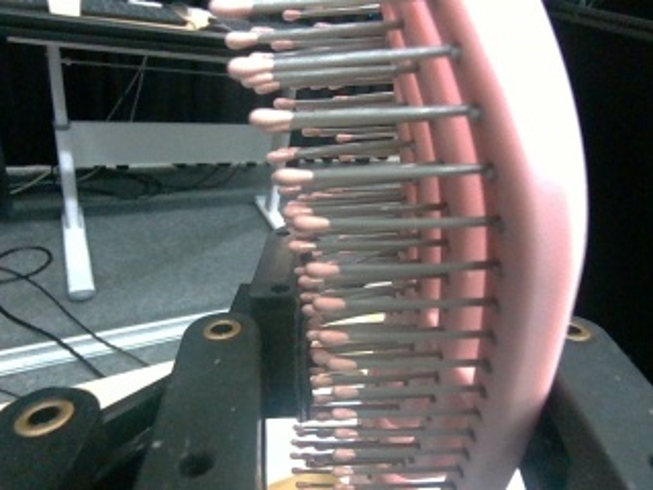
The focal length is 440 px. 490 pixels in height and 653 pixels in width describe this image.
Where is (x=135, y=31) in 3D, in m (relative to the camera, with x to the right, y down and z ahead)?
(-0.370, -0.414, 0.856)

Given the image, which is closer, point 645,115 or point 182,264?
point 645,115

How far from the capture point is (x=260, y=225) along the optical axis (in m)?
1.816

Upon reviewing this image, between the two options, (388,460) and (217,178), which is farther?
(217,178)

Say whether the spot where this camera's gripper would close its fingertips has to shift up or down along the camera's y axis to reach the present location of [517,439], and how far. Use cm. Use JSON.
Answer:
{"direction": "down", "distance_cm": 2.3}

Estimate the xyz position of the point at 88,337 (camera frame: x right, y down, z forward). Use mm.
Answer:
(-643, 251, 1194)

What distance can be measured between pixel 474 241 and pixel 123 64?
67.72 inches

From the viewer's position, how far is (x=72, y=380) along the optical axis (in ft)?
3.554

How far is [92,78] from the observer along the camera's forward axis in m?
1.483

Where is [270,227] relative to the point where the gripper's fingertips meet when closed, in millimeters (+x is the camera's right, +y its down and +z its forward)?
(-241, -79, 1711)

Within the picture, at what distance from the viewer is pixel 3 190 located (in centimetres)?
134.2

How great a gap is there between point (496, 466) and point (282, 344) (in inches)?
1.65

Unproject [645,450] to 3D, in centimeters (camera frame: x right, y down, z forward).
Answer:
(3.8, 2.4, 5.2)

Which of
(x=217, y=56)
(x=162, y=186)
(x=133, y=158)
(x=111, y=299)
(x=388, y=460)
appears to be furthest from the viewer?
(x=162, y=186)

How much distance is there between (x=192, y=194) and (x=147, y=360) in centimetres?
90.7

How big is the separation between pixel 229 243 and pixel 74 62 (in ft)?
2.488

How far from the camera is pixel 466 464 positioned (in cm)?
7.5

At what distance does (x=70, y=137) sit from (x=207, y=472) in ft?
5.243

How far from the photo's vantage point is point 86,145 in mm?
1434

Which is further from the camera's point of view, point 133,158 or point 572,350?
point 133,158

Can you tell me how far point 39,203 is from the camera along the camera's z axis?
1.638 m

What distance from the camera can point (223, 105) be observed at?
67.66 inches

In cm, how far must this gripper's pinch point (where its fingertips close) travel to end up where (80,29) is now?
93.6

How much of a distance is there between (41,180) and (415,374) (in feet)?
6.553

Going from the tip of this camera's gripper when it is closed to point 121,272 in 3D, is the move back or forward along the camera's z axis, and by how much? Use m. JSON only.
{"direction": "forward", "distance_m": 1.314}

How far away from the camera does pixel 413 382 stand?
7.2 centimetres

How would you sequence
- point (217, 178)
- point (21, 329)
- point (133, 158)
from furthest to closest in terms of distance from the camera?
point (217, 178) > point (133, 158) > point (21, 329)
